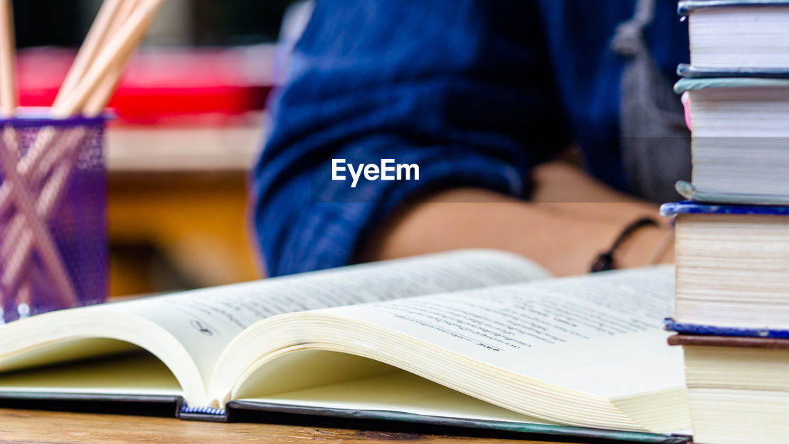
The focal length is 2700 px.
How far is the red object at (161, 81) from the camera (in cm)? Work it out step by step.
Endpoints: (17, 86), (272, 84)
Actual size ≈ 37.6 cm
Size in pixels = √((272 − 17)² + (86 − 84)²) = 255 px
Depth = focal length × actual size ÷ size in pixels = 2700 × 37.6 ÷ 255 = 398.1 cm
